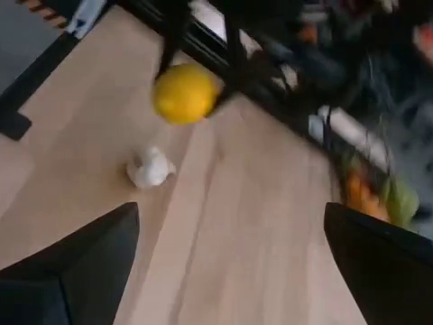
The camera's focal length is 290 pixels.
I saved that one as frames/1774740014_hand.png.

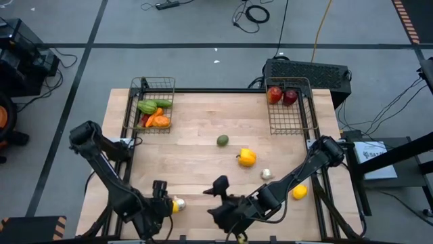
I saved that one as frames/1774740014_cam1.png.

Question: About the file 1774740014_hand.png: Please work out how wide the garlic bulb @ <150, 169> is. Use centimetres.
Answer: 4.5 cm

